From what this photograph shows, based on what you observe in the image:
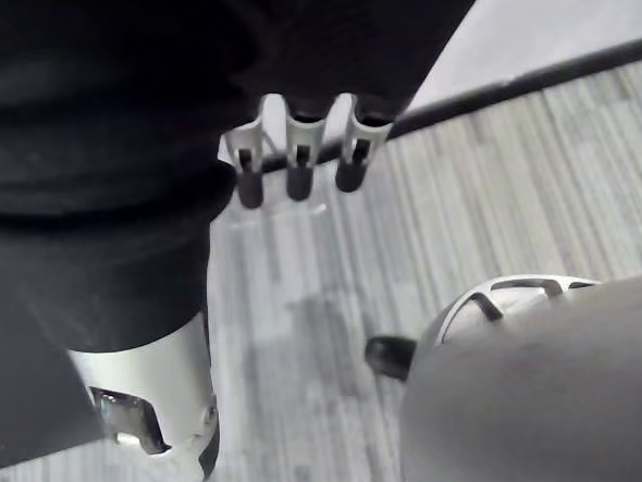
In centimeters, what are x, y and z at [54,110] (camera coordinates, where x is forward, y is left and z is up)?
(3.8, 3.2, 1.6)

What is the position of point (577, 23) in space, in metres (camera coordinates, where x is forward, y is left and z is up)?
(0.486, -0.364, 0.310)

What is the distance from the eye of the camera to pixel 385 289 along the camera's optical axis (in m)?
0.593

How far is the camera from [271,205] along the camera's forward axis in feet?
2.300

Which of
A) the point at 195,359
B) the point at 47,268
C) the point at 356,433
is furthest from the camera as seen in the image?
the point at 356,433

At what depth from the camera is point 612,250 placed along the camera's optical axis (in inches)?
20.85

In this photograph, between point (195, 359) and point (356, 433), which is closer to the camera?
point (195, 359)

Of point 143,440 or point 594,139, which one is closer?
point 143,440

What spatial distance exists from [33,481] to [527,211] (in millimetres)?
1117

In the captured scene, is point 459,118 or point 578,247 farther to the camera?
point 459,118

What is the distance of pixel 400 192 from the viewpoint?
640 millimetres

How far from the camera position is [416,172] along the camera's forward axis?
644mm

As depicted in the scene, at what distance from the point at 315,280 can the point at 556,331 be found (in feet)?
1.692

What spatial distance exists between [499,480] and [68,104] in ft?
0.485

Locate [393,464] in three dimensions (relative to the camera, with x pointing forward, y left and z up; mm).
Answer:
(507, -113, -348)

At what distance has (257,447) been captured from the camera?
56.1 cm

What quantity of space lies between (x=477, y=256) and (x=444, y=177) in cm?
15.8

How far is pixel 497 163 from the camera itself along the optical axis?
2.010 ft

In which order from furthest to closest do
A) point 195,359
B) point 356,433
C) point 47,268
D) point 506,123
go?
point 506,123, point 356,433, point 195,359, point 47,268

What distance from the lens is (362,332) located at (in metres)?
0.580

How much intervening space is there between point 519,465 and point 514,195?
57.8 centimetres

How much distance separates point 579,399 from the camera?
3.80 inches

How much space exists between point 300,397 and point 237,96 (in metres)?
0.598
